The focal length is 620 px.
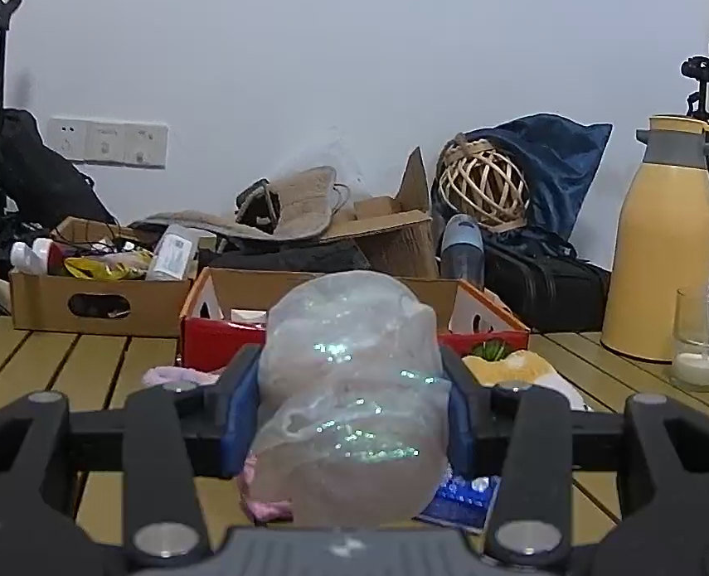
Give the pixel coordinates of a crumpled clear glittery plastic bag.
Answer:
(354, 393)

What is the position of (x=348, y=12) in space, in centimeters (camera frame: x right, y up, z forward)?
(-1.2, 58.0, 122.0)

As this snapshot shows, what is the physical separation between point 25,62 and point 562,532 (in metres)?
1.339

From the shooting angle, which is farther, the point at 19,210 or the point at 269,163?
the point at 269,163

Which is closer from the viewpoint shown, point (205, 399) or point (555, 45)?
point (205, 399)

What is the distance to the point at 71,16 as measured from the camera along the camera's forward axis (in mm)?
1094

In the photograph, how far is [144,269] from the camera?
0.717 m

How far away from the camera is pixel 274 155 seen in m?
1.260

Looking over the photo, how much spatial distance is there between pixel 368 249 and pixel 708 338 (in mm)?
524

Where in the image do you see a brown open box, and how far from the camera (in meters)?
(89, 302), 0.656 meters

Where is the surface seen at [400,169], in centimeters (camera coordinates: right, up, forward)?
(9.9, 25.6, 132.4)

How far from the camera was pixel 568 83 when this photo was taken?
1.370 meters

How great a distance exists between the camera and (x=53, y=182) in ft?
3.151

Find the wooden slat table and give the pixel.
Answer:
(39,384)

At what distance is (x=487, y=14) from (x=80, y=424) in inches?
54.95

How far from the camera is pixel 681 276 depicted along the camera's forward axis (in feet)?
2.263

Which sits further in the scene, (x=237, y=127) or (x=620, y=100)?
(x=620, y=100)

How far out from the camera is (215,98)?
1205 mm

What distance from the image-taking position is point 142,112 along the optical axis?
1179mm

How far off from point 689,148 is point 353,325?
27.94 inches
